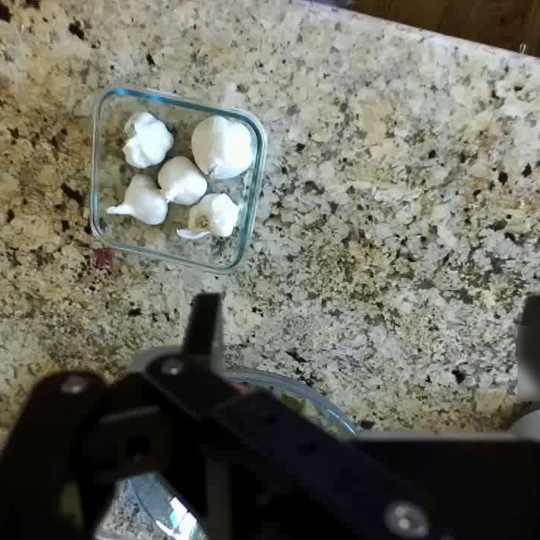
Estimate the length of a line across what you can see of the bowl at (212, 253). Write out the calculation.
True span ≈ 18.5 cm
Opposite edges: (92, 161), (258, 198)
Span in pixels = √((258 − 92)² + (198 − 161)²) = 170 px
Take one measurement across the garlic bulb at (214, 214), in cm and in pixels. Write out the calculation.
True span ≈ 5.4 cm
Opposite edges: (188, 217), (239, 213)
Span in pixels = √((239 − 188)² + (217 − 213)²) = 51 px
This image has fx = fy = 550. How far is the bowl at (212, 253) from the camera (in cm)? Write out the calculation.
Depth = focal length × true span / span in pixels = 550 × 18.5 / 170 = 59.9 cm
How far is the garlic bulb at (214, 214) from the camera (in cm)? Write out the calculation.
Depth = focal length × true span / span in pixels = 550 × 5.4 / 51 = 58.2 cm
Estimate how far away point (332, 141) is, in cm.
54.0
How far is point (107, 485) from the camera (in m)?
0.112
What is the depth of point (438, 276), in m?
0.582
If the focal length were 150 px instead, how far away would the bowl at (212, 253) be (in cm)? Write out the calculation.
Depth = focal length × true span / span in pixels = 150 × 18.5 / 170 = 16.3 cm
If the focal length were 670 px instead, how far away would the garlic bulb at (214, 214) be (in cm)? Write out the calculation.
Depth = focal length × true span / span in pixels = 670 × 5.4 / 51 = 70.9 cm
